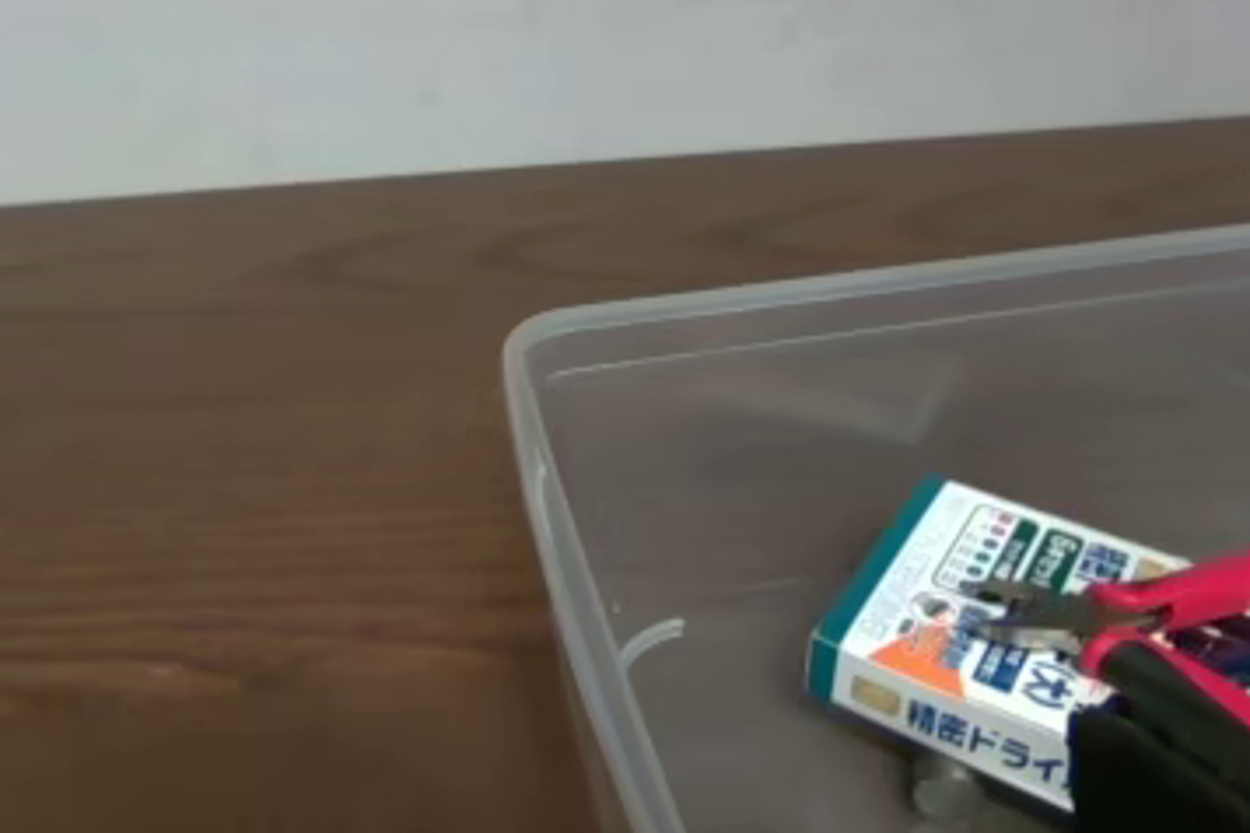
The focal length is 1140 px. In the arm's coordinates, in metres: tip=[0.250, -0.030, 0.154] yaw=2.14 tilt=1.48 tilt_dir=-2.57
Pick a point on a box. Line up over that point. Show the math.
Box: at (992, 631)
Where the gripper would land: below the picture
Gap right in the picture ≈ 0.111 m
Gap up in the picture ≈ 0.136 m
Picture right, in the arm's axes = (cos(yaw), sin(yaw)) = (cos(2.14), sin(2.14)) = (-0.539, 0.842)
Picture up, in the arm's axes = (-sin(yaw), cos(yaw)) = (-0.842, -0.539)
Move = gap right × picture right + gap up × picture up = 0.111 × (-0.539, 0.842) + 0.136 × (-0.842, -0.539) = (-0.174, 0.020) m
Goal = tip + move = (0.250, -0.030) + (-0.174, 0.020) = (0.076, -0.010) m
Length of the move = √((-0.174)² + 0.020²) = 0.175 m
Lined up to begin with (within 0.02 m)? 0.175 ≥ 0.02, so no
